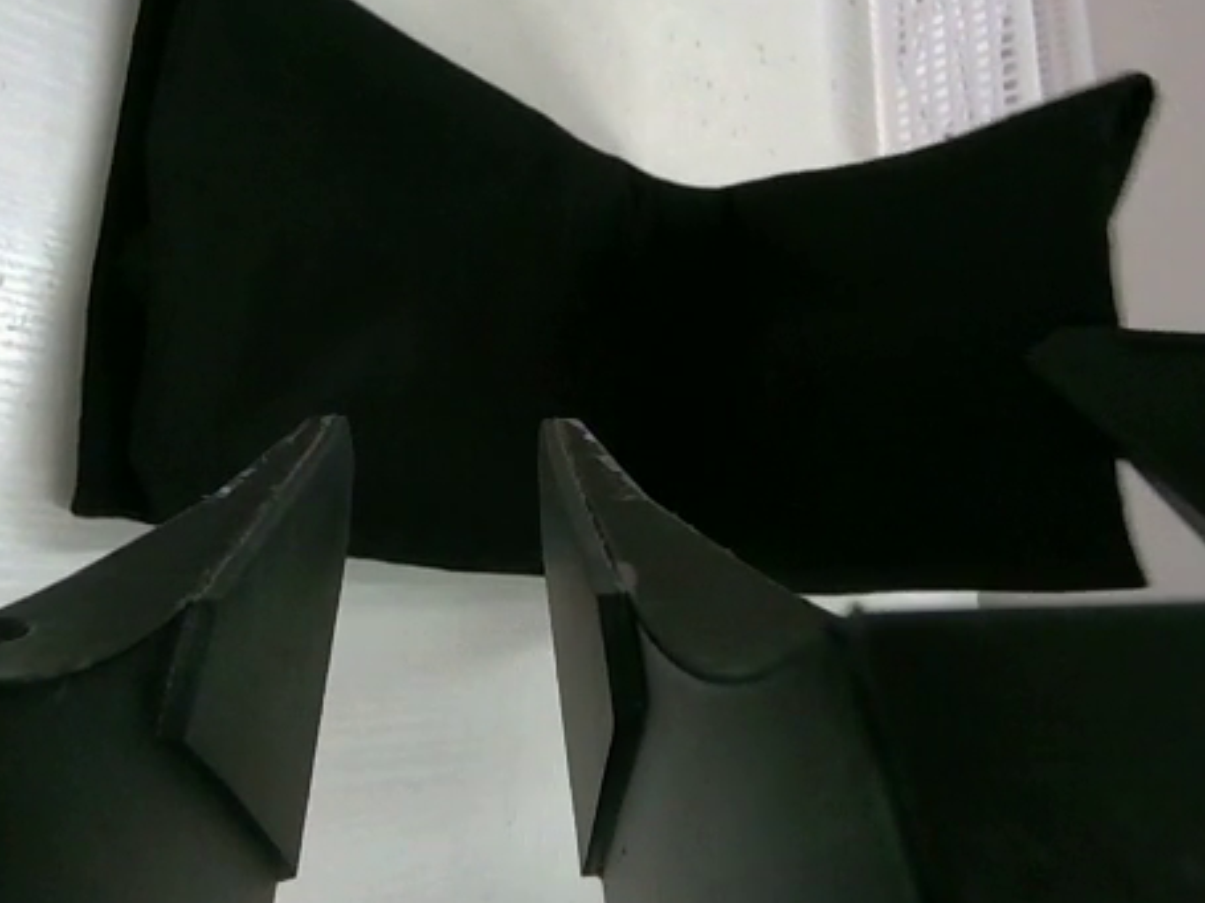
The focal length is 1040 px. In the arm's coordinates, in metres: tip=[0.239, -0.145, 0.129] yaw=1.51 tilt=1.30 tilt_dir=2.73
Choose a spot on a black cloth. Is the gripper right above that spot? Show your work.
Black cloth: pixel (348, 231)
Spot straight below the gripper: (27, 492)
Error right in the picture: about 0.080 m
Error up in the picture: about 0.079 m
Picture right, in the arm's axes = (cos(yaw), sin(yaw)) = (cos(1.51), sin(1.51)) = (0.061, 0.998)
Picture up, in the arm's axes = (-sin(yaw), cos(yaw)) = (-0.998, 0.061)
Move = error right * picture right + error up * picture up = 0.080 * (0.061, 0.998) + 0.079 * (-0.998, 0.061) = (-0.074, 0.085) m
Target = tip + move = (0.239, -0.145) + (-0.074, 0.085) = (0.165, -0.060) m
Length of the move = sqrt((-0.074)^2 + 0.085^2) = 0.113 m
Lined up (within 0.02 m)? 0.113 >= 0.02, so no
